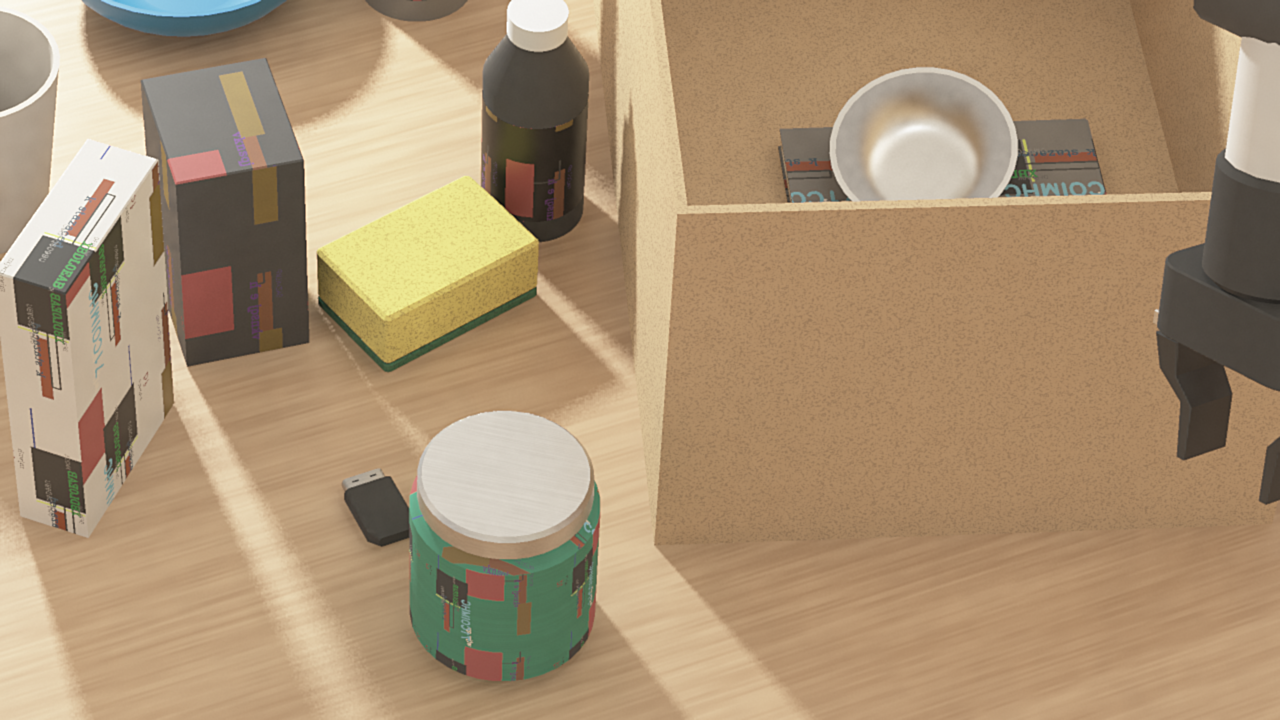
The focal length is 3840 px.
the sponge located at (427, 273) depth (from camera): 189 centimetres
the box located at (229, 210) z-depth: 183 centimetres
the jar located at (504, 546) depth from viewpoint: 170 centimetres
